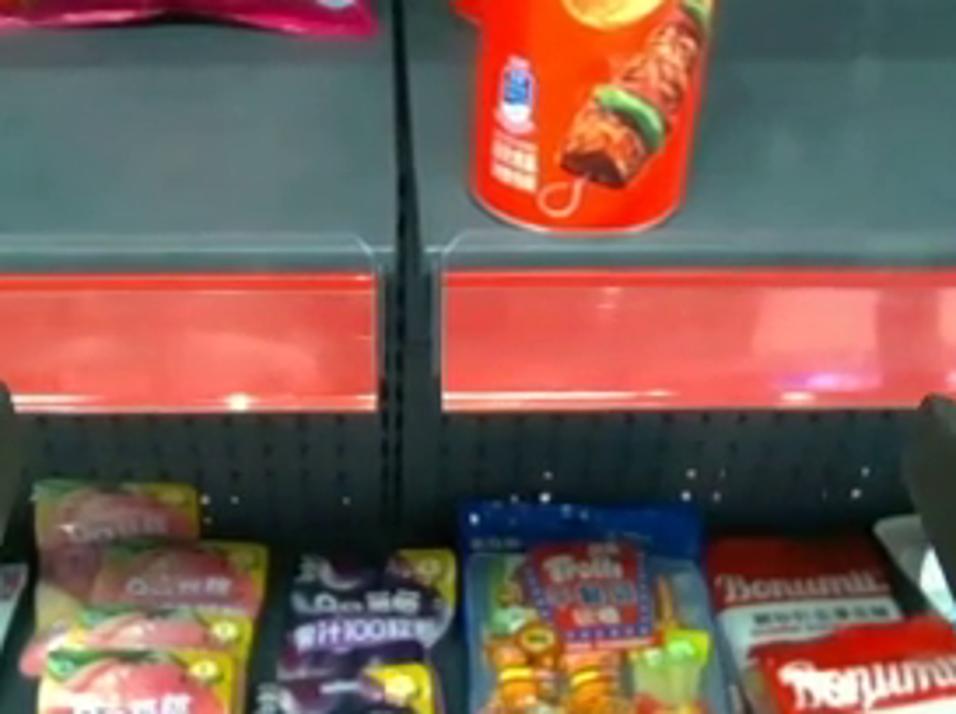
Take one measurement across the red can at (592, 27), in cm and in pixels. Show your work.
Physical size ≈ 6.2 cm
Endpoints: (480, 20), (707, 36)
Size in the image = √((707 - 480)² + (36 - 20)²) = 228 px
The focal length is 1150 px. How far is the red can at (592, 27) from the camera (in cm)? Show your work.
Distance = focal length · physical size / size in the image = 1150 · 6.2 / 228 = 31.3 cm
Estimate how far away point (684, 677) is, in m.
0.68
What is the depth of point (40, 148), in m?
0.38
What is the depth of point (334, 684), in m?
0.70
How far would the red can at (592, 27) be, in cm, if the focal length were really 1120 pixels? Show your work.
Distance = focal length · physical size / size in the image = 1120 · 6.2 / 228 = 30.5 cm
